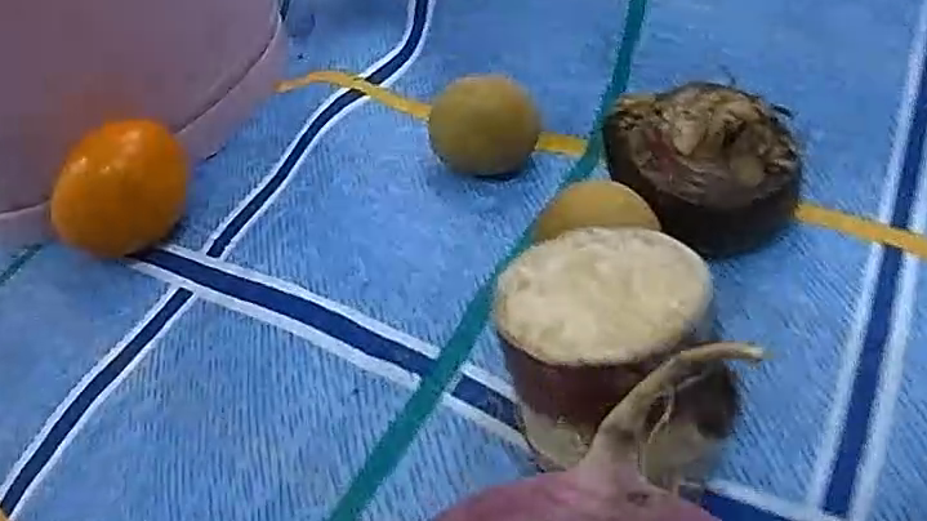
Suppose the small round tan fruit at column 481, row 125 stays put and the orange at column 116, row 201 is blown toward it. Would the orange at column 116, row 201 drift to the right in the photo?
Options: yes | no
yes
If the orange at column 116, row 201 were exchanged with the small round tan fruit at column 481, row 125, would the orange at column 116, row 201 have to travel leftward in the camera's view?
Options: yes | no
no
